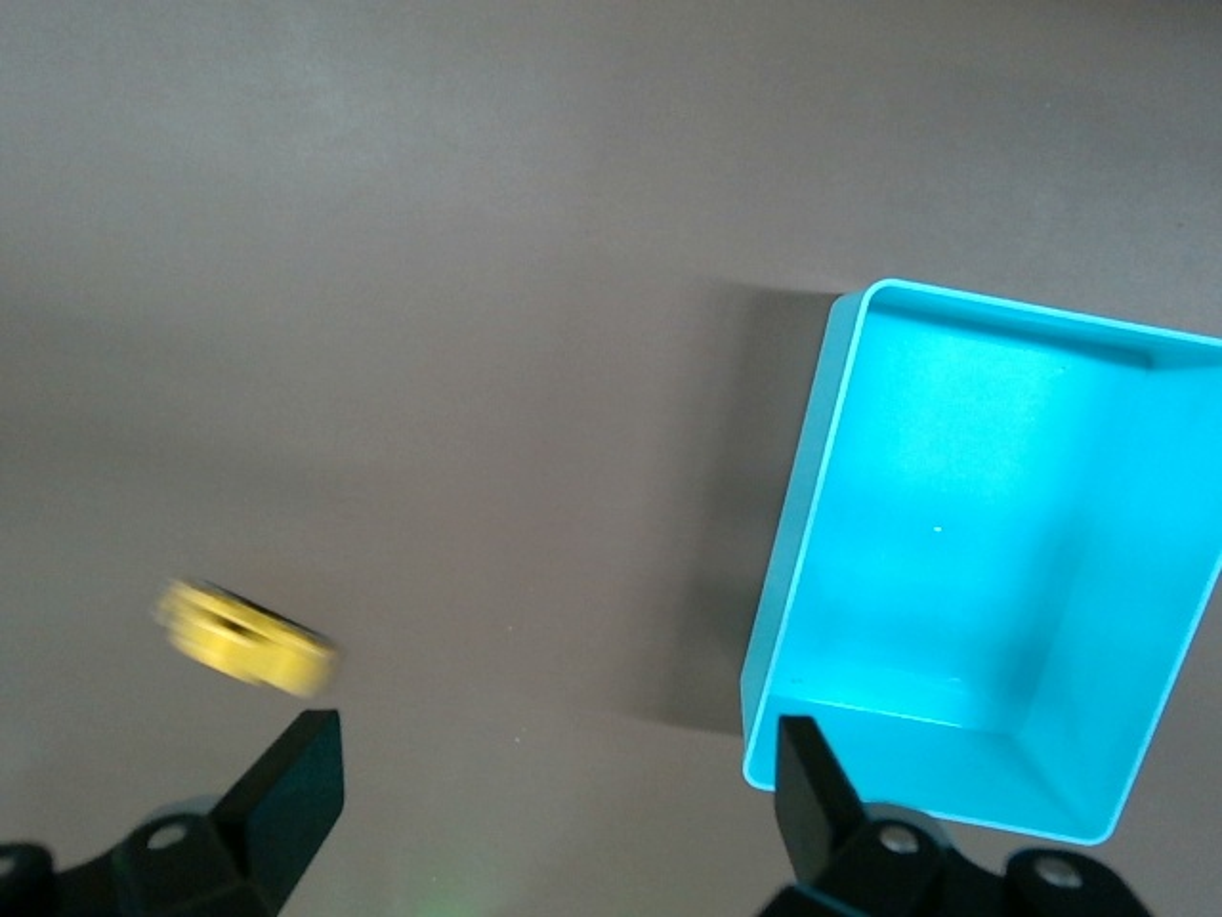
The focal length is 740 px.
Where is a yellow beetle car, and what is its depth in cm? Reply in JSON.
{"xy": [214, 625], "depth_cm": 55.5}
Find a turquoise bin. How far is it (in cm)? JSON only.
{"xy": [999, 545], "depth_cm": 52.8}
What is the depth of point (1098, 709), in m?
0.488
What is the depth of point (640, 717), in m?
0.575
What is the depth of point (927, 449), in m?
0.514
